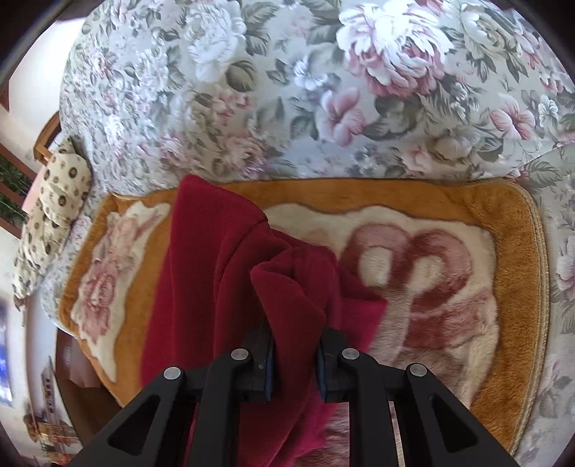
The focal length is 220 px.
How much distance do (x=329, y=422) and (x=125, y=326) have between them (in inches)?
14.46

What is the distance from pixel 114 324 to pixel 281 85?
1.601 feet

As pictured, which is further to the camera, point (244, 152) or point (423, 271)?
point (244, 152)

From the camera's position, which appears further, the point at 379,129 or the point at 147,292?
the point at 147,292

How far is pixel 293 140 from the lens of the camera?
9.88 inches

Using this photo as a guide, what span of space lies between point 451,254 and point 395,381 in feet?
0.531

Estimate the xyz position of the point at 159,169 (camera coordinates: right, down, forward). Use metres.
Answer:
(-0.275, -0.182, 0.385)

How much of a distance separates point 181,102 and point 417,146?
0.337 metres

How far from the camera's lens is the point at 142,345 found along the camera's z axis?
0.280 m

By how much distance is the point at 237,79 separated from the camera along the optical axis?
211mm

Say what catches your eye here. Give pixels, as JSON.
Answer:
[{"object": "garment", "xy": [215, 287]}, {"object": "blanket", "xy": [503, 287]}]

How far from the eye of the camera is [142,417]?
43 millimetres

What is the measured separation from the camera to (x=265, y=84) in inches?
8.11

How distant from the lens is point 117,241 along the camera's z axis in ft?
1.448

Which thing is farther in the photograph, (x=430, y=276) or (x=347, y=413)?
(x=430, y=276)

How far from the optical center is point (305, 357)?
0.274 feet

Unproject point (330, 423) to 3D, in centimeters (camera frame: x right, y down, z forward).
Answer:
(3.6, 14.8, 15.2)

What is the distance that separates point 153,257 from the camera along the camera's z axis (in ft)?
1.145
